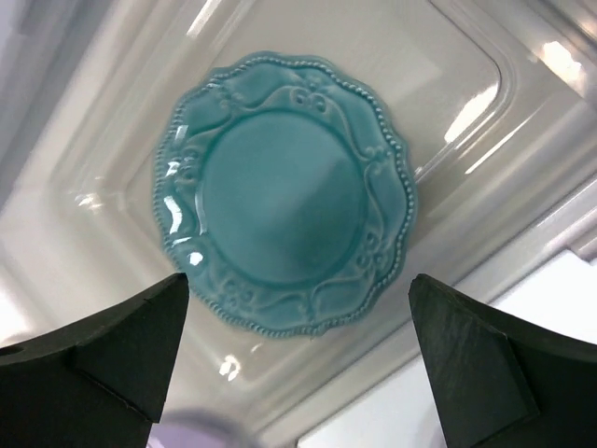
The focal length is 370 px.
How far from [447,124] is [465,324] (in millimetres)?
179

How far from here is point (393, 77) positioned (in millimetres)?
248

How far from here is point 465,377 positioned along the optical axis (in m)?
0.099

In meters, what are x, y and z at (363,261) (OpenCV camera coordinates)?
(0.041, 0.023, 0.258)

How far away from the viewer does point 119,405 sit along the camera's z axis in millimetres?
92

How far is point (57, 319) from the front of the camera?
1.302 ft

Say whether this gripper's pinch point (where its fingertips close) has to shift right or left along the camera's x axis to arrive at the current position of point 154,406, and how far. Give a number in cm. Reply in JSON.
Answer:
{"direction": "left", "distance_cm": 4.4}

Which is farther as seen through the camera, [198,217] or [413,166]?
[198,217]

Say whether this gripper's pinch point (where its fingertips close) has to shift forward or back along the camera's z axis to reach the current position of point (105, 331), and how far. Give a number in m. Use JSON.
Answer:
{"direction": "back", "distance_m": 0.062}

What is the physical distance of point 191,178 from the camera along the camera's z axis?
0.293 metres

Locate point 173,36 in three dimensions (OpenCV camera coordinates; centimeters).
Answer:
(-10.8, -15.6, 29.6)

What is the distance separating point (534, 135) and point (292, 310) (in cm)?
20.1

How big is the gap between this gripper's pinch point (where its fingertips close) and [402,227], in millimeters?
113

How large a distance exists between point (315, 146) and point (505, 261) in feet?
0.478

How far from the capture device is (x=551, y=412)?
6.5cm

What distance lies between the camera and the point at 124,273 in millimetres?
354

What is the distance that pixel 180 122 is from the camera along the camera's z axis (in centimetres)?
28.0

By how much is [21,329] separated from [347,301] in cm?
39.3

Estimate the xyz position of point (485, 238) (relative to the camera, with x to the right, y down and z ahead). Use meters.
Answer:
(0.121, 0.007, 0.246)

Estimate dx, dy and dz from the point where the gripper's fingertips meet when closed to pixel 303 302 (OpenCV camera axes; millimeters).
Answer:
(2, 34, 128)

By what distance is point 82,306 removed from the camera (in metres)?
0.381

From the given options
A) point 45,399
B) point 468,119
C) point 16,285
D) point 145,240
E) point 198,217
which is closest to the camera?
point 45,399

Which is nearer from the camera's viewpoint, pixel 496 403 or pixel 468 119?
pixel 496 403

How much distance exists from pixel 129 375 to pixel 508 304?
238 mm

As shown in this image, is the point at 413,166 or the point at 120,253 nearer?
the point at 413,166

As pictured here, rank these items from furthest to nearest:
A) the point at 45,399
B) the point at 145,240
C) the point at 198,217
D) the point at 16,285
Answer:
the point at 16,285 > the point at 145,240 > the point at 198,217 > the point at 45,399

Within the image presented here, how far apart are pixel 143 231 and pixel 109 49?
0.162 m
